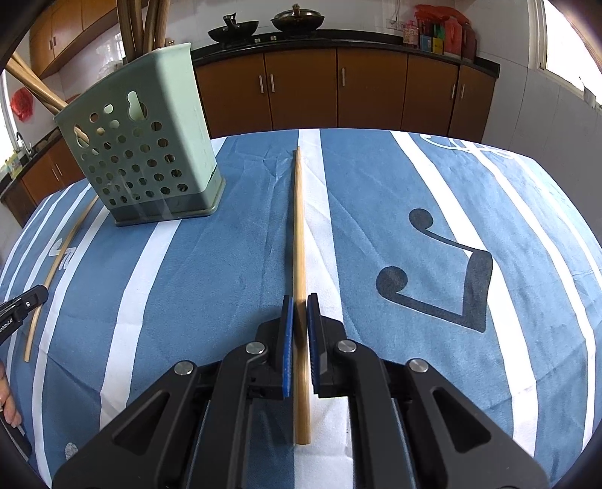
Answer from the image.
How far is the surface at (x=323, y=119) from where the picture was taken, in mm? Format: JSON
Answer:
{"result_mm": 1203}
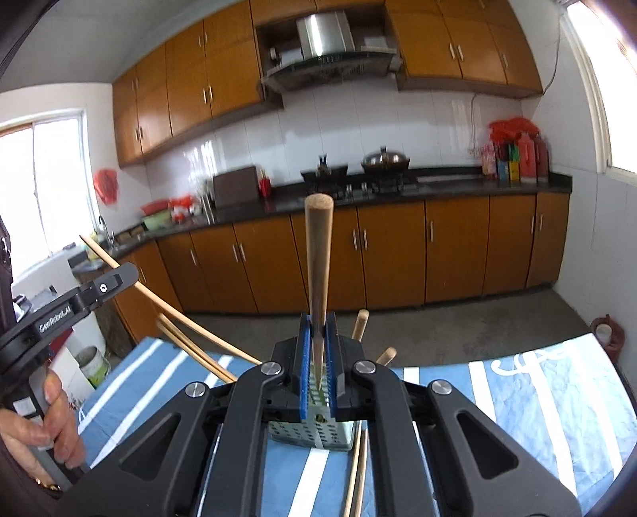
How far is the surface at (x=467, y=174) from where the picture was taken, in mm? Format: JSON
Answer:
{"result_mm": 1554}
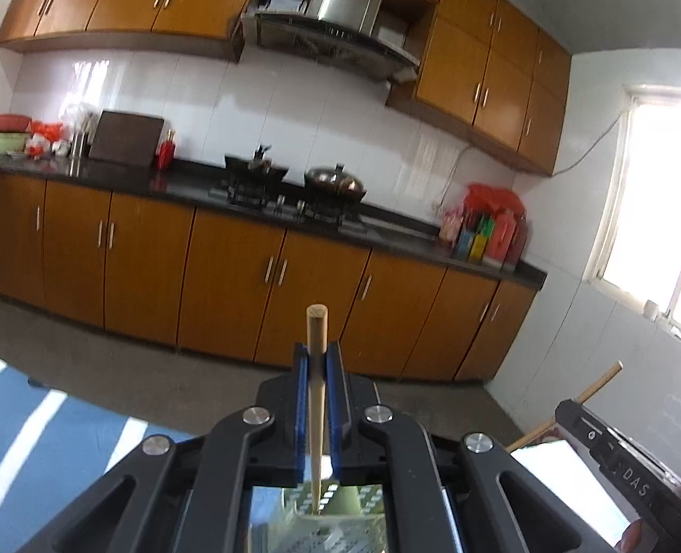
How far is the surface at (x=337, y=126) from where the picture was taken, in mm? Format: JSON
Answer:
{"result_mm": 1711}
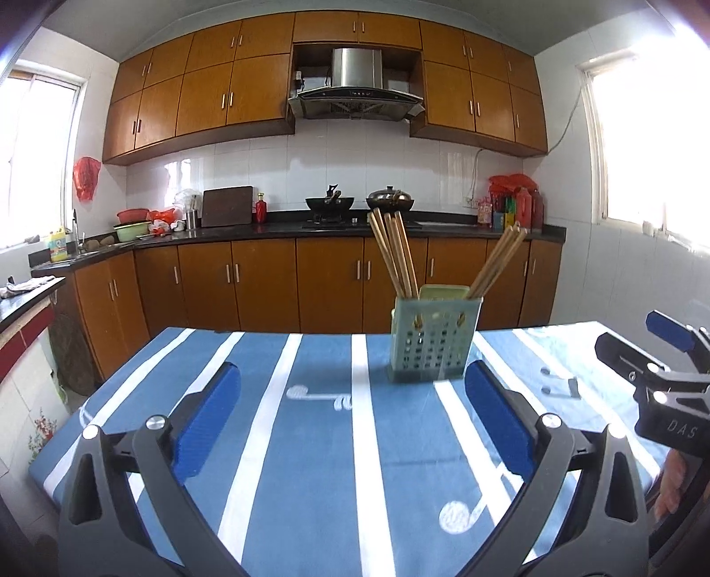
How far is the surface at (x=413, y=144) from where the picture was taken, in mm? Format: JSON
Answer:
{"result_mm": 1878}
